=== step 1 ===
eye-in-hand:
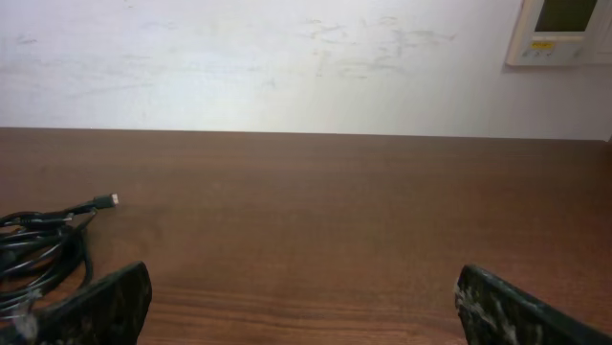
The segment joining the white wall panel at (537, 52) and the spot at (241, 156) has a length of 53.7 cm.
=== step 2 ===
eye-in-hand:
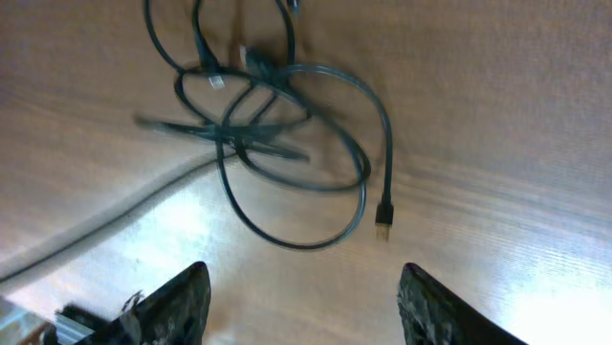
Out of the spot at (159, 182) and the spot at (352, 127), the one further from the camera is the spot at (159, 182).
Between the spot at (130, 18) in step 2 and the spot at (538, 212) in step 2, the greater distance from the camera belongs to the spot at (130, 18) in step 2.
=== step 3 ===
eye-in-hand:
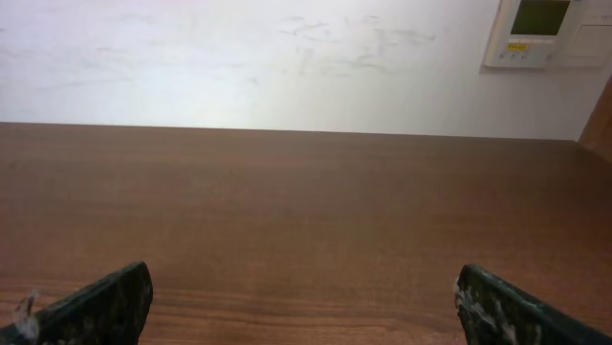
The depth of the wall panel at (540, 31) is 52.0 cm.
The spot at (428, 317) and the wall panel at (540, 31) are 52.9 cm apart.
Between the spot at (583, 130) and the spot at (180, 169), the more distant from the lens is the spot at (583, 130).
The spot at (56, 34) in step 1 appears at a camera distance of 55.9 cm.
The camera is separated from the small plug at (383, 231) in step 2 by 28.9 cm.
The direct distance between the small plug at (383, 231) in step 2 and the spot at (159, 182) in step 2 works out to 26.4 cm.
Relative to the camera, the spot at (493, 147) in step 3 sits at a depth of 58.6 cm.
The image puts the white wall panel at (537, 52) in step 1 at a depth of 52.3 cm.
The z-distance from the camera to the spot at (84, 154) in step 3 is 51.4 cm.
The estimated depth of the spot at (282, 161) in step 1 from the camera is 52.4 cm.
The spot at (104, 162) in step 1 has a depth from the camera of 51.9 cm.
